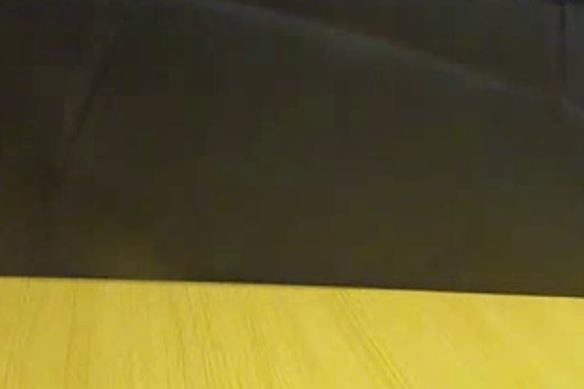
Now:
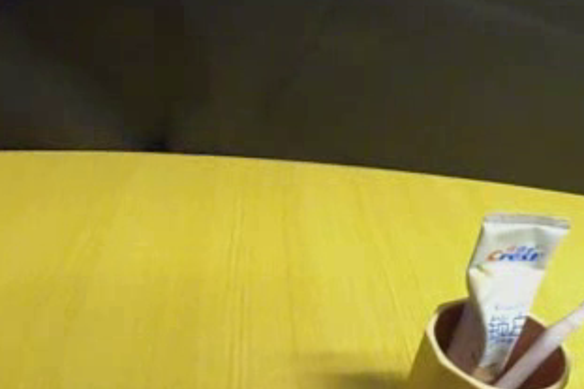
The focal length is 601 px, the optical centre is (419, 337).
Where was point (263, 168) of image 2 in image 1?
[45, 291]
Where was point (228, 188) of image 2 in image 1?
out of view
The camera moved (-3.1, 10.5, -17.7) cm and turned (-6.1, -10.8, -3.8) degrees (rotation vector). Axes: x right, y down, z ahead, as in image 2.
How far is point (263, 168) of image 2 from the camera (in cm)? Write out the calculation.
In image 1: (45, 291)
Lens distortion: too large to triangulate
Depth by eye ≈ 59.3 cm
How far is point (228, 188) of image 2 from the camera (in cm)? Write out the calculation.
In image 1: out of view, so can't triangulate
Depth by eye ≈ 54.7 cm
